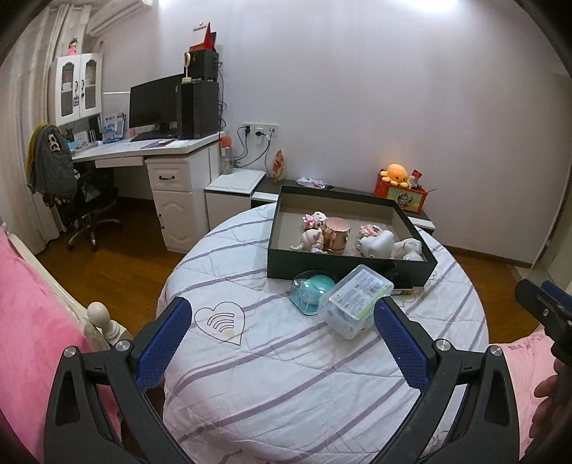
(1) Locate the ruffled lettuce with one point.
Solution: I can't see the ruffled lettuce here.
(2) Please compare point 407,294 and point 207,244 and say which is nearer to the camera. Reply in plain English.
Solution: point 407,294
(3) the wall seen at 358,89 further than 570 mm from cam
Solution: Yes.
